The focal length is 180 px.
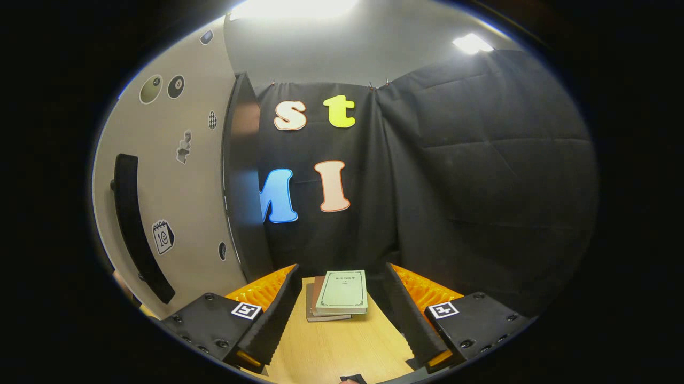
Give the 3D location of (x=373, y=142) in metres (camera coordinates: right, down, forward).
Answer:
(0.176, -0.348, 0.921)

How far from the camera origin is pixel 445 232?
0.62 m

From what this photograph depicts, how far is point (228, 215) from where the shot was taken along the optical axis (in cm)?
31.9

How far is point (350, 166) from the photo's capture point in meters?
0.92

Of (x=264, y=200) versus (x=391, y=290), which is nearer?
(x=391, y=290)

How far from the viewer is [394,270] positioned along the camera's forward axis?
127 millimetres

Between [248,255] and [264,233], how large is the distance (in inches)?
9.96

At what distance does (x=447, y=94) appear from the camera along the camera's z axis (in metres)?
0.54

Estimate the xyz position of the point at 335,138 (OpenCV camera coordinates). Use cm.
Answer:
(-4.1, -36.5, 90.7)

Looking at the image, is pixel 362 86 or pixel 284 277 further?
pixel 362 86

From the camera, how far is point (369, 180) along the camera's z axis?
0.93m

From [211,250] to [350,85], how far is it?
1.24 meters

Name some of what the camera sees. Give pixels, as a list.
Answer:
- wooden table [336, 346]

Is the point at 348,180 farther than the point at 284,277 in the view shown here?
Yes

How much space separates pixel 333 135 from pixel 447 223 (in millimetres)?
776

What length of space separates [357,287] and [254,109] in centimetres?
83.6

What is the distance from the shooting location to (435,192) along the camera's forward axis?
665mm

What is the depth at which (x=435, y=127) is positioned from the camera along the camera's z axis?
620 millimetres
